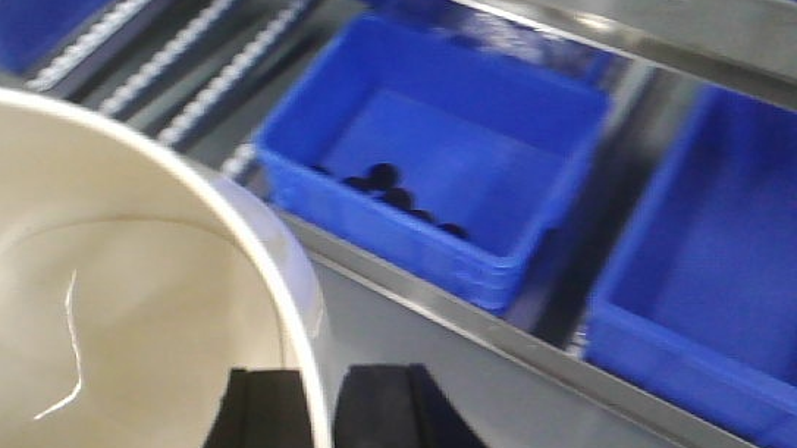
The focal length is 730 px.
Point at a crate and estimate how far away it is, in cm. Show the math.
Position in the image: (429, 159)
Edges: (301, 80), (562, 210)
Apparent size = √((562 − 301)² + (210 − 80)²) = 292 px
Real size ≈ 42.8 cm
Distance = focal length × real size / apparent size = 730 × 42.8 / 292 = 107.0 cm
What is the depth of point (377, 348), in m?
1.084
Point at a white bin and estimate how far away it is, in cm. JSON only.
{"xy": [49, 334], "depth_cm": 20.7}
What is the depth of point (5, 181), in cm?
16.6
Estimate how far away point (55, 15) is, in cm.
143.5
